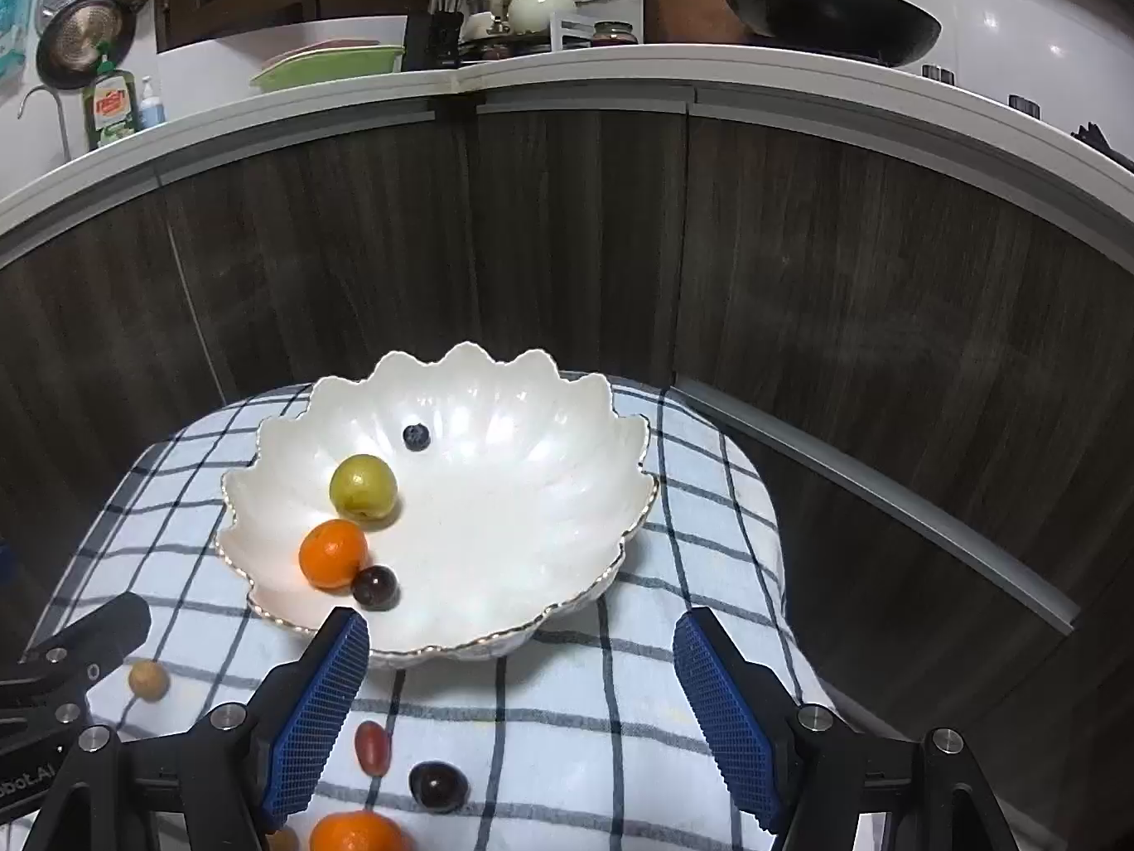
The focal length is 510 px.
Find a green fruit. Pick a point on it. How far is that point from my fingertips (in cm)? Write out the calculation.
Where the fingertips would meet: pixel (525, 614), depth ≈ 12.9 cm
Green fruit: pixel (364, 490), depth ≈ 34.0 cm
Forward = object depth - fingertip depth = 34.0 - 12.9 = 21.1 cm
Right of the fingertips ≈ -10.9 cm
Down from the fingertips ≈ -2.4 cm
Total distance = √(forward² + right² + down²) = √(21.1² + (-10.9)² + (-2.4)²) = 23.9 cm
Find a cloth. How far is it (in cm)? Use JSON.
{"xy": [598, 850], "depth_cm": 18.8}
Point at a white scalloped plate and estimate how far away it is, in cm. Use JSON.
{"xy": [529, 490], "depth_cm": 37.6}
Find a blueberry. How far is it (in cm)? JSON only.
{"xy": [414, 435], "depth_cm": 41.4}
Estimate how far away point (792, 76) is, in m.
0.286
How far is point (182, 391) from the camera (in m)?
0.560
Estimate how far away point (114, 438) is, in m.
0.511
